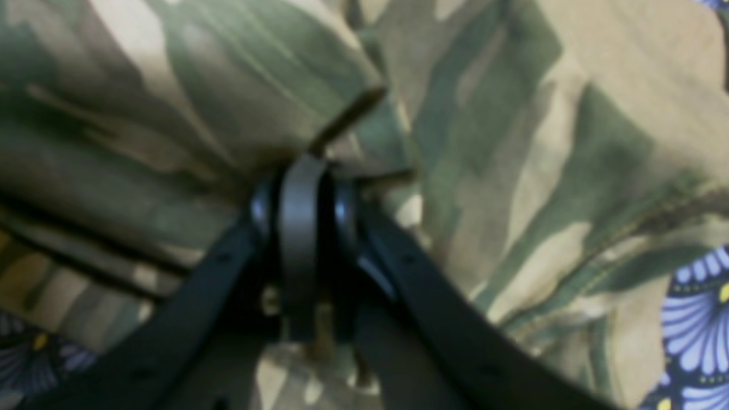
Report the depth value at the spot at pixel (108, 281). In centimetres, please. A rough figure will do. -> 12 cm
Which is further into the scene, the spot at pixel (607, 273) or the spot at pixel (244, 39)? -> the spot at pixel (607, 273)
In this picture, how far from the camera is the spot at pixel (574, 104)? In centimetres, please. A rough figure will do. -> 10 cm
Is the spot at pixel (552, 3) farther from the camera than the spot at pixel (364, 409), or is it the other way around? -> the spot at pixel (364, 409)
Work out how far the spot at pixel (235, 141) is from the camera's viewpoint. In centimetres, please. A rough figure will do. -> 10 cm
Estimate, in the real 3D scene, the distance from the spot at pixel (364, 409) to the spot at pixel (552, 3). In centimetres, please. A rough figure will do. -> 12 cm
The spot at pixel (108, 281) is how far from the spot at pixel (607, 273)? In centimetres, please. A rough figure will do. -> 14 cm
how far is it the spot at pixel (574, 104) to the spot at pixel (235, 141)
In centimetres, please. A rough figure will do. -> 8 cm
